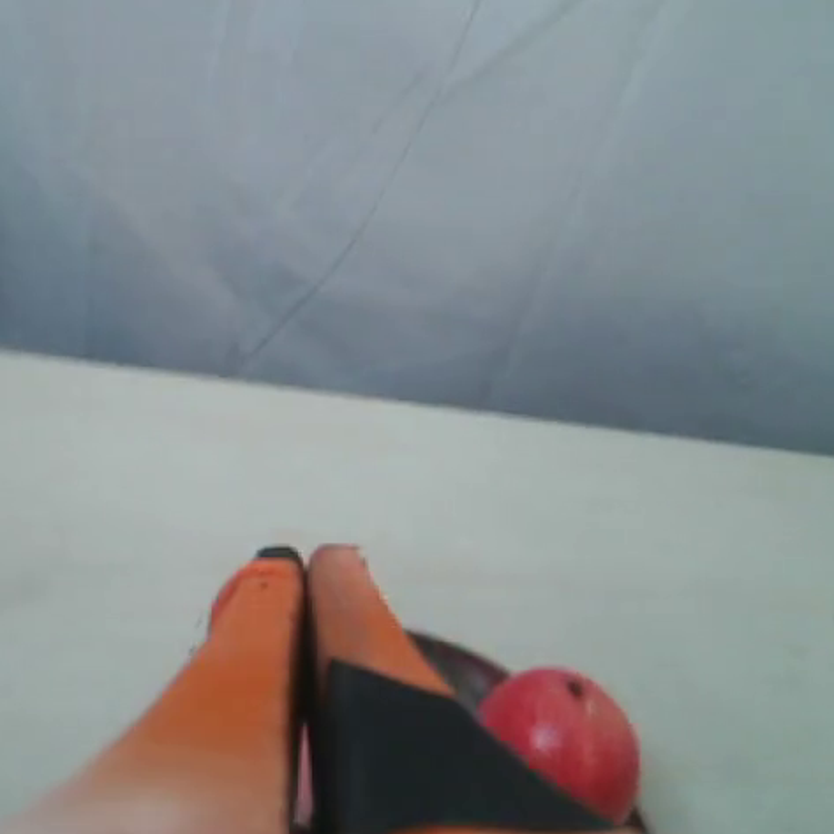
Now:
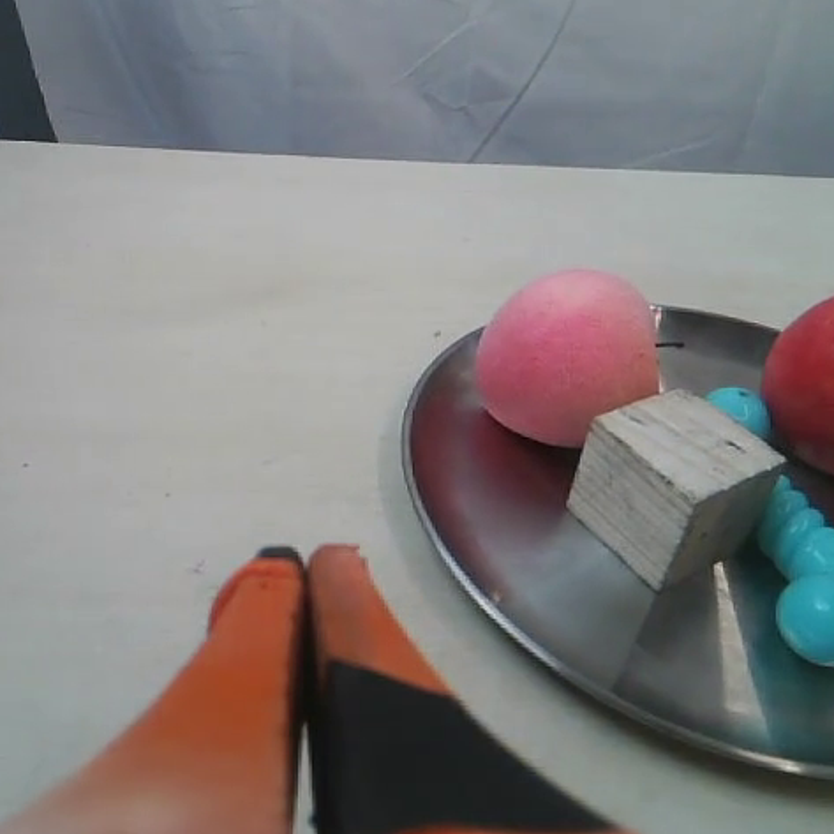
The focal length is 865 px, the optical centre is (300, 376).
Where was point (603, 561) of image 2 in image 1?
out of view
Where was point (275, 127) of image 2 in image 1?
[74, 287]
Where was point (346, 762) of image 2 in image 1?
on the gripper
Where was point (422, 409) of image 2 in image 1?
hidden
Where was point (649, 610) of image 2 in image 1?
out of view
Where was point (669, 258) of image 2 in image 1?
[423, 516]
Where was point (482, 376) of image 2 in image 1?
hidden
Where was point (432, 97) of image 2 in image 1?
[233, 279]
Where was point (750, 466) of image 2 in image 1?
out of view
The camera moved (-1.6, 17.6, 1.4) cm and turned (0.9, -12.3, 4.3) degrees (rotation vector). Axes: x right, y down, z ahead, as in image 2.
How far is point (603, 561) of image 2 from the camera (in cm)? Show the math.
Match in image 1: out of view, so can't triangulate
Depth by eye ≈ 35.1 cm
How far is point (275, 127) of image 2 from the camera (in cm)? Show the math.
Match in image 1: (74, 287)
Lens distortion: small
Without the rotation = (74, 287) rotated by (-0.9, 12.3, -4.3) degrees = (259, 313)
Parallax in y = 313 − 127 = 186 px
Pixels from centre = 313 − 376 = -63 px
Depth = (focal length × move down − pixels from centre × move ahead) ÷ parallax = (865 × 17.6 − (-63) × 1.4) ÷ 186 = (15224 − (-88.2)) ÷ 186 = 15312.2 ÷ 186 = 82.3 cm
